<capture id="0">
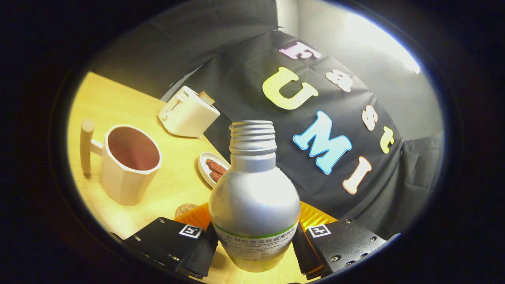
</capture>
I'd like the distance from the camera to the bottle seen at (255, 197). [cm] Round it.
Roughly 7 centimetres.

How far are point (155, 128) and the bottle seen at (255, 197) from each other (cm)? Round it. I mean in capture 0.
Roughly 45 centimetres.

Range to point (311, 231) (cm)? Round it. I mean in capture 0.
Roughly 6 centimetres.

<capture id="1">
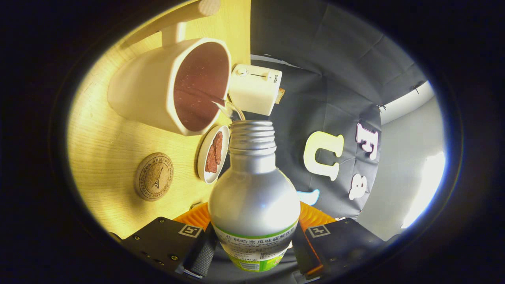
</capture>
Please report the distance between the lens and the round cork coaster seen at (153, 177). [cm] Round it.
Roughly 15 centimetres.

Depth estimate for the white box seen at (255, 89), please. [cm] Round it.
Roughly 33 centimetres.

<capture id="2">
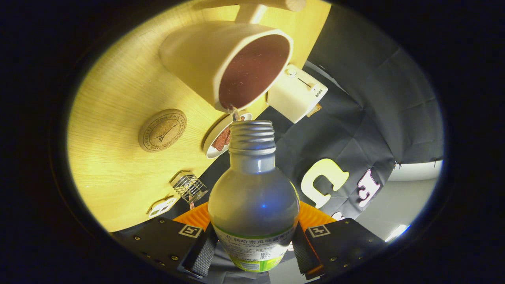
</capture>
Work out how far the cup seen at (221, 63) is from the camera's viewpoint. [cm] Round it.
Roughly 4 centimetres.

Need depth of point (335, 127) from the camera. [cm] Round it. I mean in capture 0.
Roughly 67 centimetres.

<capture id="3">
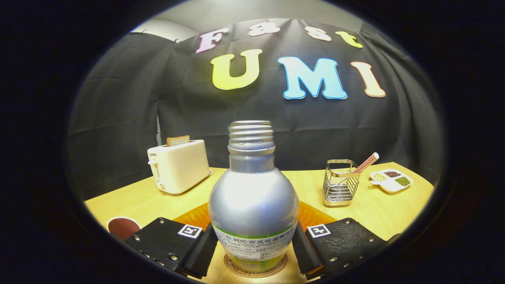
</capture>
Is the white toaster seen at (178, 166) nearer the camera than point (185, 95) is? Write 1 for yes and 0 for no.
1

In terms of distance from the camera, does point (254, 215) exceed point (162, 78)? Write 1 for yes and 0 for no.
0

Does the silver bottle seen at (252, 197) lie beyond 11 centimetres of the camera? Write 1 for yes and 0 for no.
0

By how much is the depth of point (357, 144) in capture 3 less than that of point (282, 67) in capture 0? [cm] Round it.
22 centimetres.

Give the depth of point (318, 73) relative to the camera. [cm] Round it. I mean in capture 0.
Roughly 70 centimetres.

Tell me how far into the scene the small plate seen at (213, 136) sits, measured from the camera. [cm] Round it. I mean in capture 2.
Roughly 32 centimetres.

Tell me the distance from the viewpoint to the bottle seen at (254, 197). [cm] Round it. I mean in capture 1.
Roughly 7 centimetres.

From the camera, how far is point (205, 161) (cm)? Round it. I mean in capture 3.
Roughly 47 centimetres.

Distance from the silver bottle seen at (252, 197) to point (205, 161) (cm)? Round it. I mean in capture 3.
Roughly 45 centimetres.

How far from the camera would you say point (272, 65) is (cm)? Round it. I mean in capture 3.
Roughly 53 centimetres.

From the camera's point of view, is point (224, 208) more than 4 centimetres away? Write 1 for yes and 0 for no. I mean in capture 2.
1

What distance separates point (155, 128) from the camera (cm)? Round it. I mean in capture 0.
Roughly 34 centimetres.

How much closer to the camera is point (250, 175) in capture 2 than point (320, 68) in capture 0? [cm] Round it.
63 centimetres.

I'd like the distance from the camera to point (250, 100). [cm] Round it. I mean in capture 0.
Roughly 70 centimetres.

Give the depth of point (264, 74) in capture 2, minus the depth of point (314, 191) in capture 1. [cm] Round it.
-58 centimetres.

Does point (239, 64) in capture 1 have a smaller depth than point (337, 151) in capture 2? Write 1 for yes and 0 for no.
1

